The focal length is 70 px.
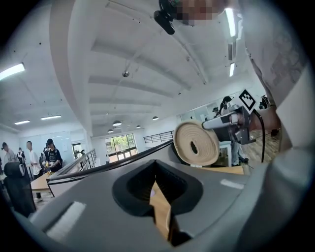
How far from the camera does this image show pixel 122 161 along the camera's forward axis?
0.612 meters

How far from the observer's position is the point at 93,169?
427 millimetres

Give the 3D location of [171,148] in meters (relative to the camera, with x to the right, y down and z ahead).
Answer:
(0.216, 0.340, 1.059)

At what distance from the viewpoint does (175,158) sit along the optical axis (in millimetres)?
1074

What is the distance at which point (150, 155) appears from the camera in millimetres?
813

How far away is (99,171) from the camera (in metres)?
0.447

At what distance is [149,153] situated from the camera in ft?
2.649

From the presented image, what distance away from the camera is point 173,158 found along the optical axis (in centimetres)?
104.5

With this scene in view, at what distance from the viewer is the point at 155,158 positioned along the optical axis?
2.773ft

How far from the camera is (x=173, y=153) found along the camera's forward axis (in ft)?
3.515
